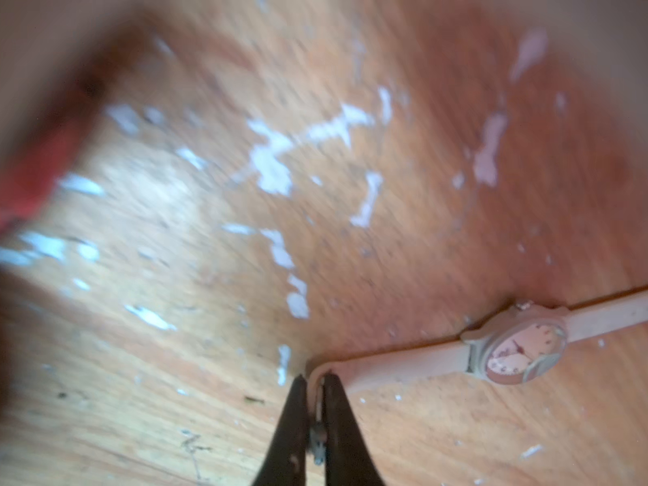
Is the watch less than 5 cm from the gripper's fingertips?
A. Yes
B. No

B. No

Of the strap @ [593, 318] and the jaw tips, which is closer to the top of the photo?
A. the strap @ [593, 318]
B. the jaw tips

A. the strap @ [593, 318]

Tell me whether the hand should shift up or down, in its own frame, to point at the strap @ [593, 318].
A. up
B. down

A. up

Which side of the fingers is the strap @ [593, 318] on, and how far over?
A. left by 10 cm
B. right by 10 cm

B. right by 10 cm

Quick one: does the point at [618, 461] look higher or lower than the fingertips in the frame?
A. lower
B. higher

A. lower

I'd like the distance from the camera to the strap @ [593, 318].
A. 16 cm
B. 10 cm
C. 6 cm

B. 10 cm

